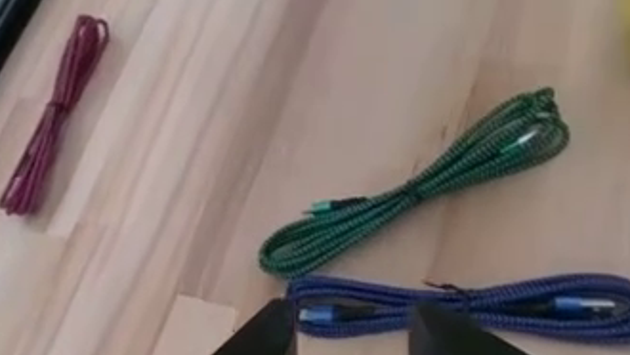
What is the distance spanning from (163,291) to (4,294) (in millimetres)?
121

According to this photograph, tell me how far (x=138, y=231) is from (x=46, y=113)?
0.132 meters

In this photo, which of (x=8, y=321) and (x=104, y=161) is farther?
(x=104, y=161)

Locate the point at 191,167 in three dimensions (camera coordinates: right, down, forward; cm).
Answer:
(-7.8, -0.6, 38.8)

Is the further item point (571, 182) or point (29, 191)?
point (29, 191)

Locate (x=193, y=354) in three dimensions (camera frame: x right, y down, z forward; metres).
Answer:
(-0.065, 0.094, 0.322)

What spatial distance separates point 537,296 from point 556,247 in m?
0.032

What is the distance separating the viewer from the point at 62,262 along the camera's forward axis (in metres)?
0.386

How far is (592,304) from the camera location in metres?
0.258

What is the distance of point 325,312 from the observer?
29.3 centimetres

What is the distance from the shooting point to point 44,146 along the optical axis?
1.405ft

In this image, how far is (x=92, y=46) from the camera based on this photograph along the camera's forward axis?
1.548 ft

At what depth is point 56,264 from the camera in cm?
38.7

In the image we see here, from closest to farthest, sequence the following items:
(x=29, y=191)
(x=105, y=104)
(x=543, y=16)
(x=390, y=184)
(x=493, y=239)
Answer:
(x=493, y=239) → (x=390, y=184) → (x=543, y=16) → (x=29, y=191) → (x=105, y=104)

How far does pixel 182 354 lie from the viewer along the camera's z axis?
32.4cm

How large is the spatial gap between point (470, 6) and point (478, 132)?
0.103 metres

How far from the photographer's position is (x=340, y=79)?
0.382 meters
